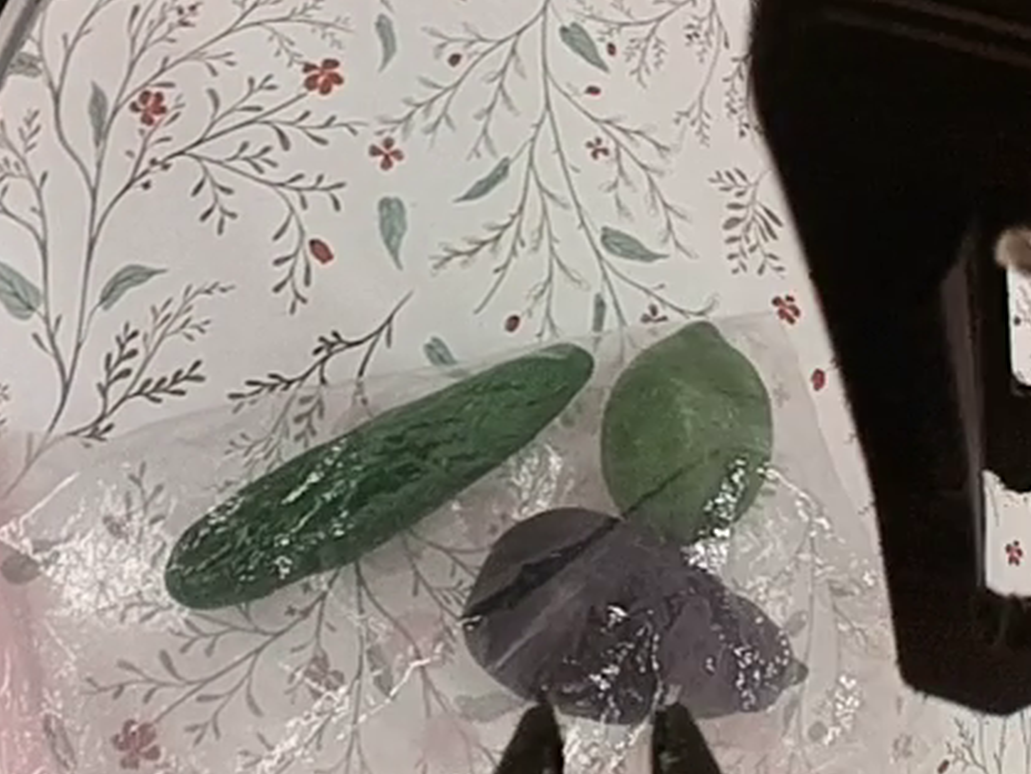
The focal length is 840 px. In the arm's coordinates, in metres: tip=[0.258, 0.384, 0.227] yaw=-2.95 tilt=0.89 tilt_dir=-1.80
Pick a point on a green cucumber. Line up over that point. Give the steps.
Green cucumber: pixel (352, 493)
Going straight down, the gripper lands at: (330, 639)
Gap right in the picture ≈ 0.001 m
Gap up in the picture ≈ 0.051 m
Picture right, in the arm's axes = (cos(yaw), sin(yaw)) = (cos(-2.95), sin(-2.95)) = (-0.982, -0.190)
Picture up, in the arm's axes = (-sin(yaw), cos(yaw)) = (0.190, -0.982)
Move = gap right × picture right + gap up × picture up = 0.001 × (-0.982, -0.190) + 0.051 × (0.190, -0.982) = (0.009, -0.050) m
Goal = tip + move = (0.258, 0.384) + (0.009, -0.050) = (0.267, 0.334) m
Distance to move = √(0.009² + (-0.050)²) = 0.051 m
Lined up before moving (within 0.02 m)? 0.051 ≥ 0.02, so no
